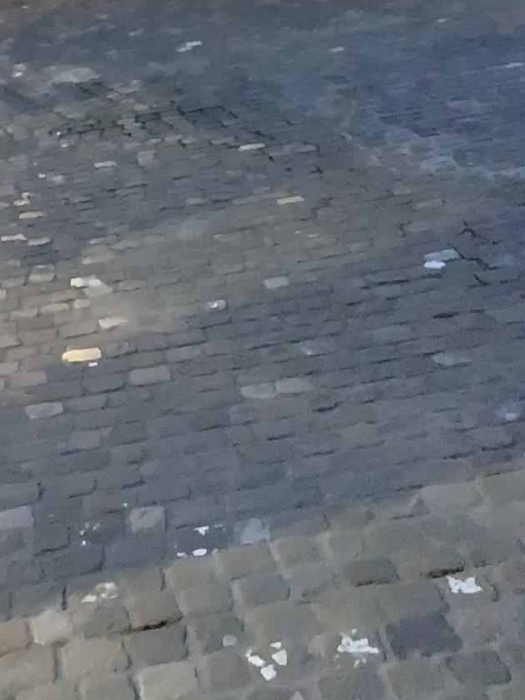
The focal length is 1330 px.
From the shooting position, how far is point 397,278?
12.3ft

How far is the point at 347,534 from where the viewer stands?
2501mm

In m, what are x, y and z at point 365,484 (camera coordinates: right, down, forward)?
(0.20, 0.26, 2.67)

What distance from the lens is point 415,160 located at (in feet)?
15.9

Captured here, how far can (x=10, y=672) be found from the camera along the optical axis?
2185 mm

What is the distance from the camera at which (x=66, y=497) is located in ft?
8.98

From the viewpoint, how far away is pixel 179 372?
10.7ft

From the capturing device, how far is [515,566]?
235 centimetres

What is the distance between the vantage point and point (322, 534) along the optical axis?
251 centimetres

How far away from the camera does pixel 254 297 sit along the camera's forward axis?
146 inches
